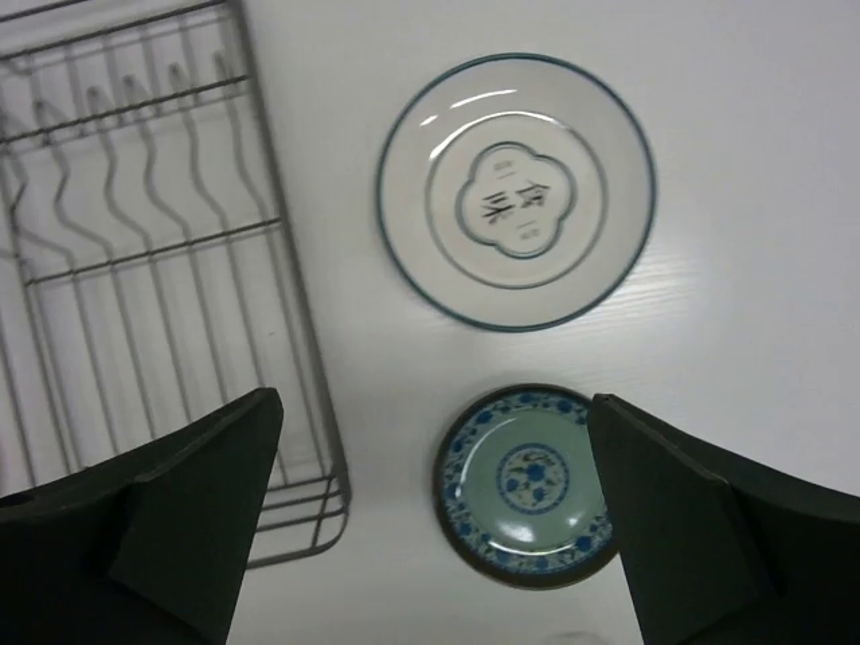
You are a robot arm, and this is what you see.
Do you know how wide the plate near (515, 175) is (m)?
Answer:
Looks like 0.206 m.
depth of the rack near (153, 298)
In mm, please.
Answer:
It's roughly 406 mm from the lens.
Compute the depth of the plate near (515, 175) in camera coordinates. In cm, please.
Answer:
I'd say 39.3 cm.
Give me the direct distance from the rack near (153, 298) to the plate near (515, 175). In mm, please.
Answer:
Estimated: 292 mm.
